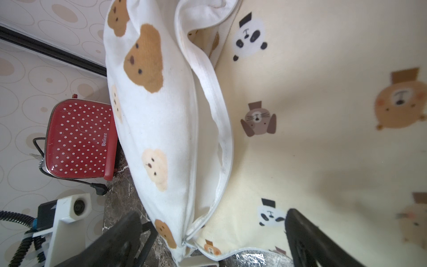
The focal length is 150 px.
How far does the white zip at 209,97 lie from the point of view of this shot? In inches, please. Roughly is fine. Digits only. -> 4
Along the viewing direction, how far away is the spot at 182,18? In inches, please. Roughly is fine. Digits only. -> 4
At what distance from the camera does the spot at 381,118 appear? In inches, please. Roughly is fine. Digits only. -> 3
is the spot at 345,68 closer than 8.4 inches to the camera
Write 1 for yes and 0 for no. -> 1
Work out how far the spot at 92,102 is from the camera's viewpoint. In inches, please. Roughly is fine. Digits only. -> 21
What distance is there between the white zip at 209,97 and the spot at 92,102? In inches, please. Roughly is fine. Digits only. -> 23
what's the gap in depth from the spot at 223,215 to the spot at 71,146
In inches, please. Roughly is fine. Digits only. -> 12
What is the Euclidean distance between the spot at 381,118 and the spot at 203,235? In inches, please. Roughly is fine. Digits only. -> 8
